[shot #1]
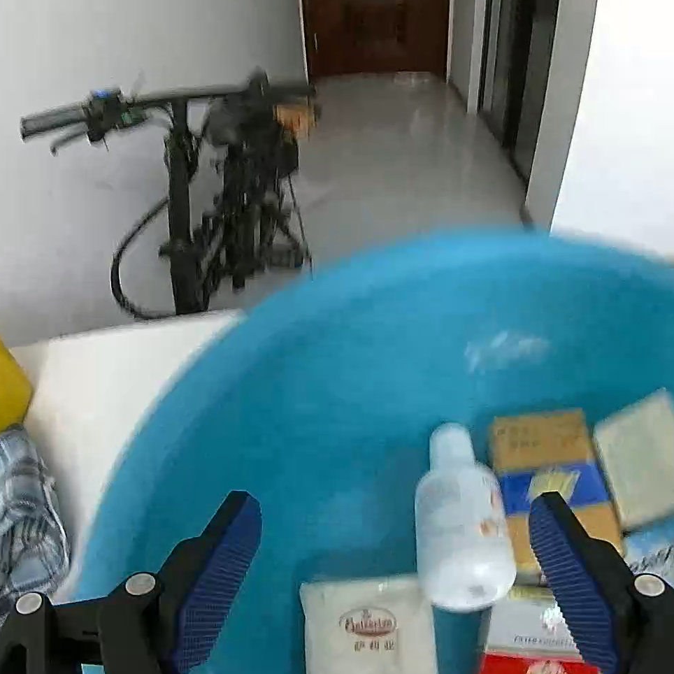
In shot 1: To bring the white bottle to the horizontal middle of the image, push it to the left.
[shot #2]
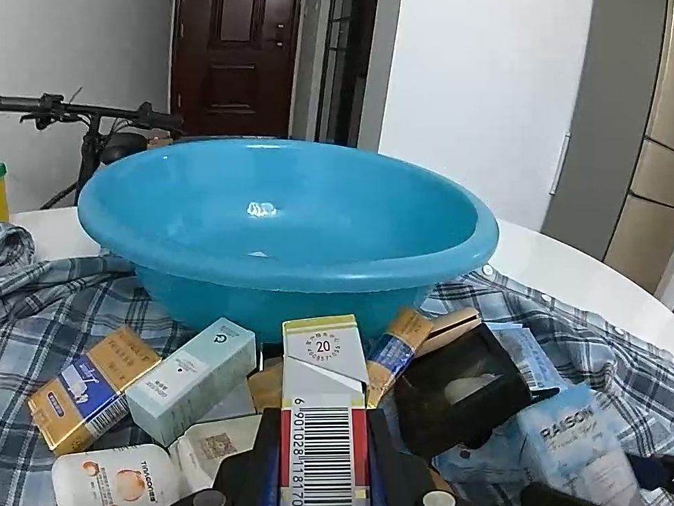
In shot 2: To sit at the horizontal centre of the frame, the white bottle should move right.
